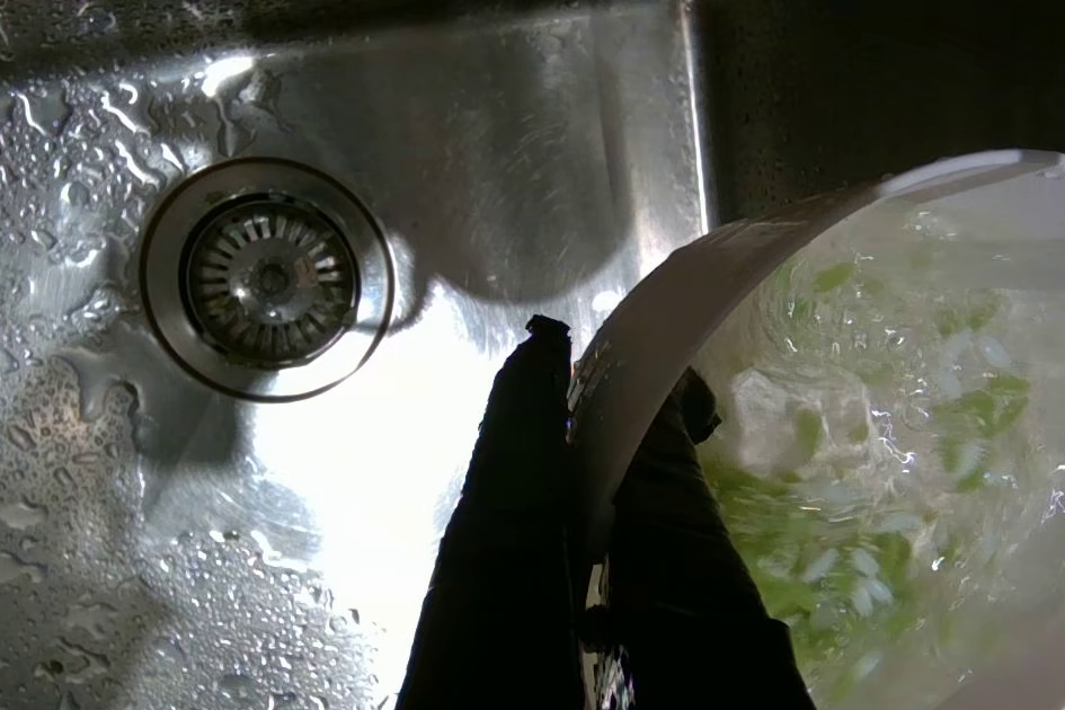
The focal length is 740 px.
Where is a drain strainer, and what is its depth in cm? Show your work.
Pixel: (266, 257)
Edge pixels: (143, 279), (391, 279)
Apparent span = 391 - 143 = 248 px
Actual span ≈ 11.5 cm
Depth = focal length · actual span / apparent span = 740 · 11.5 / 248 = 34.3 cm
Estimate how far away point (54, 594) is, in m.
0.37
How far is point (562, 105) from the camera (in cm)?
36.6
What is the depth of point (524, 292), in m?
0.39
